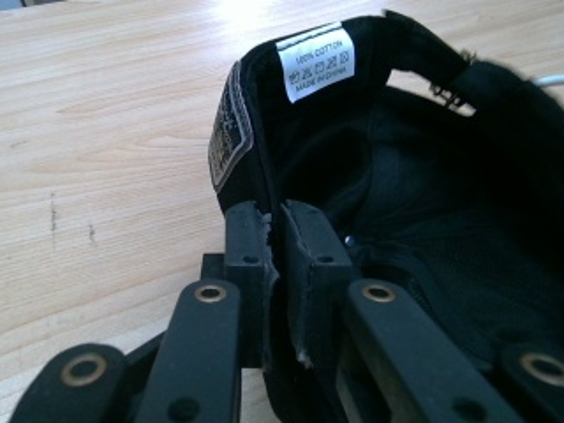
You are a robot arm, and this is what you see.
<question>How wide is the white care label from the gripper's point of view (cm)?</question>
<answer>2.4</answer>
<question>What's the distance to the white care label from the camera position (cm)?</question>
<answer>15.6</answer>
